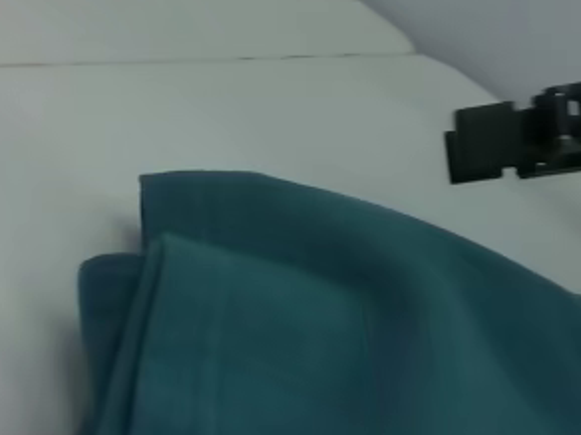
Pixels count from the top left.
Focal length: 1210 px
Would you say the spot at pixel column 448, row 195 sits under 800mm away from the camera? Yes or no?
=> yes
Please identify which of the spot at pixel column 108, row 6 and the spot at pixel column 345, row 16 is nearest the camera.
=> the spot at pixel column 108, row 6
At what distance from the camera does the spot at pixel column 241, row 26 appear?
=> 668mm
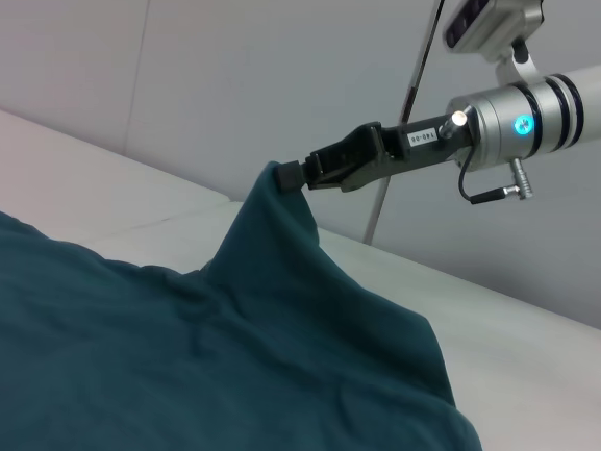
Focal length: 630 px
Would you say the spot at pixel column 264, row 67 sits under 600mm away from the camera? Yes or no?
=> no
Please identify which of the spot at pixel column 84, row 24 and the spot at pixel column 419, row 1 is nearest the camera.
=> the spot at pixel column 419, row 1
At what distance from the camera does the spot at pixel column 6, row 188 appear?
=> 669mm
